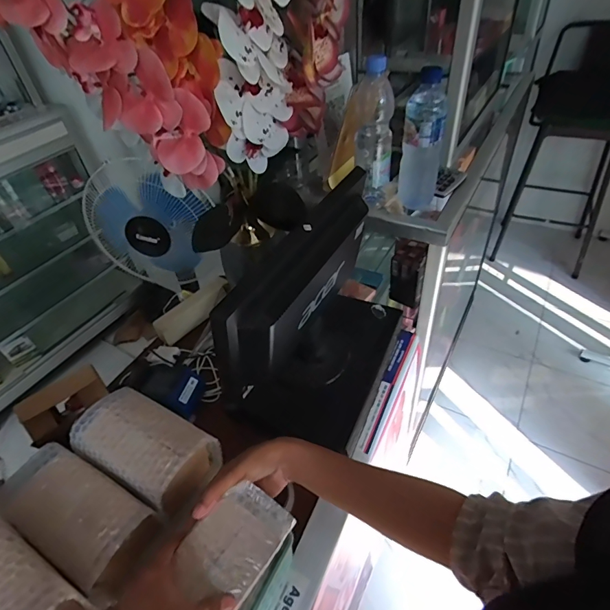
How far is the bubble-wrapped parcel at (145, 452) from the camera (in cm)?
50.7
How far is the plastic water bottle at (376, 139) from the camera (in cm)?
70.9
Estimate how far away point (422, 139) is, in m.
0.650
